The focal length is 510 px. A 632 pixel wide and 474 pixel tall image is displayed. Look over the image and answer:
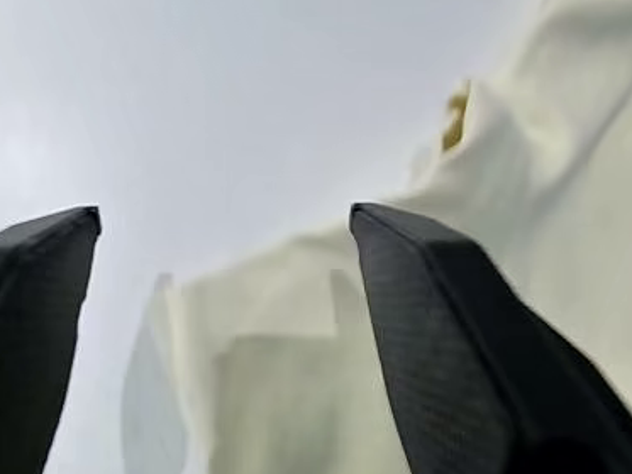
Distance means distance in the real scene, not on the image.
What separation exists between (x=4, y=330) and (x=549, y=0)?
20.6cm

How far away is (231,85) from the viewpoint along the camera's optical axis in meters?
0.159

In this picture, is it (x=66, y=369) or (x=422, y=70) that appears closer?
(x=66, y=369)

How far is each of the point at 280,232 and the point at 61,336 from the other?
0.265 feet

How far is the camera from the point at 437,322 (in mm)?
67

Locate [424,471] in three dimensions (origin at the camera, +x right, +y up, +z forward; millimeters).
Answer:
(14, -31, 73)

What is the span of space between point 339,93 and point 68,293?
113 millimetres

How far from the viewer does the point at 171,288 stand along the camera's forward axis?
140 millimetres

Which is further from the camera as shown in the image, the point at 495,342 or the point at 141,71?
the point at 141,71

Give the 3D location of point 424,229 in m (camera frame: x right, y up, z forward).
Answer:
(0.016, 0.001, 0.079)

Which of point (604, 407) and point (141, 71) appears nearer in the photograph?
point (604, 407)

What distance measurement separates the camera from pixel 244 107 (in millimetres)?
158

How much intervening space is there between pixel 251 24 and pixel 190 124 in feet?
0.134

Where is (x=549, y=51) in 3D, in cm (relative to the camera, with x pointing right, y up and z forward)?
(8.2, 6.6, 18.9)

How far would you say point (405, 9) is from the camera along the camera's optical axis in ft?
0.581

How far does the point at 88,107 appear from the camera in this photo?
0.147m

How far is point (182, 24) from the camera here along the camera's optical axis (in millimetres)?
158

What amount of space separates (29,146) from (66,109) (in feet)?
0.051

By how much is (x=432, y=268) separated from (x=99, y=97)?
0.122 meters

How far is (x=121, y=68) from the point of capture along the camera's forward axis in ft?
0.495

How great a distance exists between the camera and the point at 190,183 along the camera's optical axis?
0.150m
